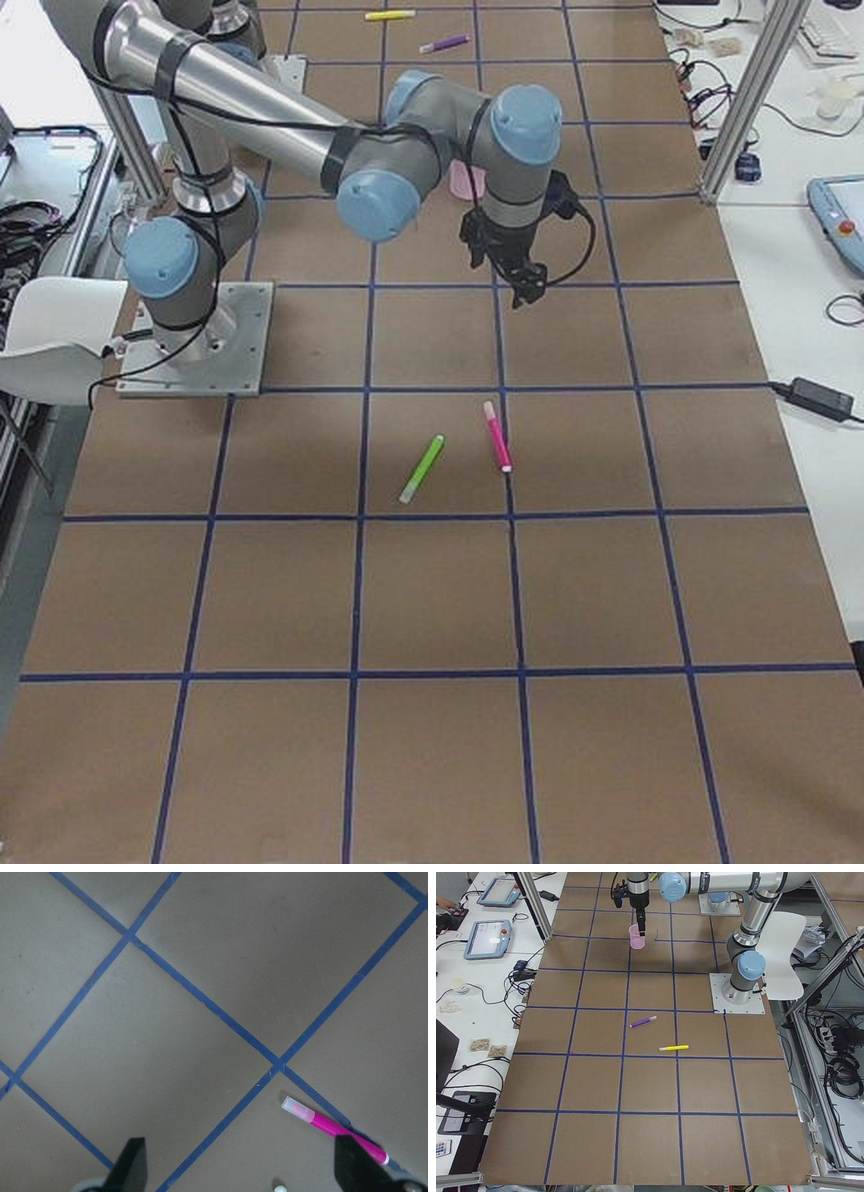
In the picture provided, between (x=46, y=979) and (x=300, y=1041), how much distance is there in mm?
323

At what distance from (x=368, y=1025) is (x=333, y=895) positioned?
152 mm

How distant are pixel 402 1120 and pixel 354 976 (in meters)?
0.18

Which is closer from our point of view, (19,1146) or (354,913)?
(354,913)

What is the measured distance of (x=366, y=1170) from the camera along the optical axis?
0.11 m

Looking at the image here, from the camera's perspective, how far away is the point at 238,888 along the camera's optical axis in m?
0.36

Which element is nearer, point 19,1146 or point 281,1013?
point 281,1013

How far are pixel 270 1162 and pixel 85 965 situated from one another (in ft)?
1.09

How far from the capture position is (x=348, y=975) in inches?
13.91

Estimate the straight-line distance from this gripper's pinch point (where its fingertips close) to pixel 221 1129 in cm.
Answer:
23.1

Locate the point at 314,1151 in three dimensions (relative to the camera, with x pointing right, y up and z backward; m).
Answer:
(0.119, -0.144, -0.373)

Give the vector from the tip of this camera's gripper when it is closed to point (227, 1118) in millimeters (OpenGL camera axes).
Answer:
(3, -48, -220)

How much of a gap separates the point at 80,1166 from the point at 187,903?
36.1 cm

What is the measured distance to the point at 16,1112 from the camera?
0.41m

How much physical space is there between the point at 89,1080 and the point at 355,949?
0.36 metres

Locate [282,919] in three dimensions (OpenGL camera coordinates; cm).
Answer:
(7.8, 12.9, -35.7)

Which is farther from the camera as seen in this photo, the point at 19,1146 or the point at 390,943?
the point at 19,1146

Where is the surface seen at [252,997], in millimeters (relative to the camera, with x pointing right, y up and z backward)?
(44, 41, -367)

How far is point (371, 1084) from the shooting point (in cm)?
36.0

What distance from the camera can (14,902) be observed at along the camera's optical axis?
1.276 feet

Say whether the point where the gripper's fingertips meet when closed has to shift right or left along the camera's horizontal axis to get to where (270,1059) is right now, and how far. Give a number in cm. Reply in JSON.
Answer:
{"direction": "right", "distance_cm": 5.3}

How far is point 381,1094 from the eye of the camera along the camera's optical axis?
0.36 meters

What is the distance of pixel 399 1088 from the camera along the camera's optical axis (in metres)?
0.36

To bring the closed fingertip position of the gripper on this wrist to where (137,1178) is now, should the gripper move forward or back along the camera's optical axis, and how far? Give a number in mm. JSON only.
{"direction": "back", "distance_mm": 31}

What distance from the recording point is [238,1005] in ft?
1.21
